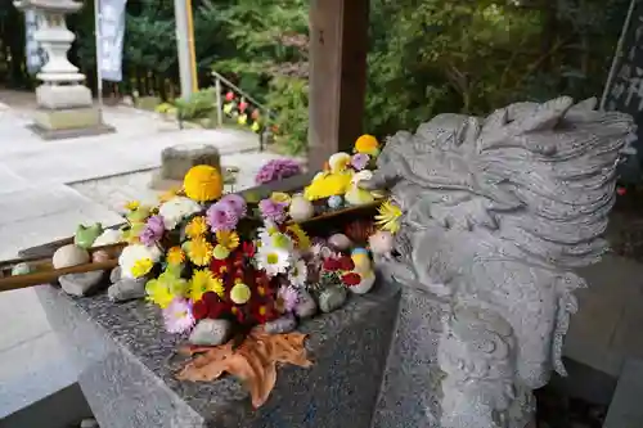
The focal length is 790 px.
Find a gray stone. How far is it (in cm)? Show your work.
Pixel: (211, 332)
Endpoints: (190, 337), (232, 327)
Apparent size = √((232 - 190)² + (337 - 327)²) = 43 px
True size ≈ 6.5 cm
Depth = focal length · true size / apparent size = 790 · 6.5 / 43 = 119.4 cm
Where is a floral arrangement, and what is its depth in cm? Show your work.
Pixel: (252, 248)
Endpoints: (121, 274), (394, 220)
Apparent size = √((394 - 121)² + (274 - 220)²) = 278 px
True size ≈ 45.6 cm
Depth = focal length · true size / apparent size = 790 · 45.6 / 278 = 129.6 cm
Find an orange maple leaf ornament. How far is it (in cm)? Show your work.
Pixel: (248, 361)
Endpoints: (176, 375), (305, 354)
Apparent size = √((305 - 176)² + (375 - 354)²) = 131 px
True size ≈ 19.6 cm
Depth = focal length · true size / apparent size = 790 · 19.6 / 131 = 118.2 cm
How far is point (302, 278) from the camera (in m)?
1.31
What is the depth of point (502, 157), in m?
1.17
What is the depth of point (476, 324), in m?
1.22
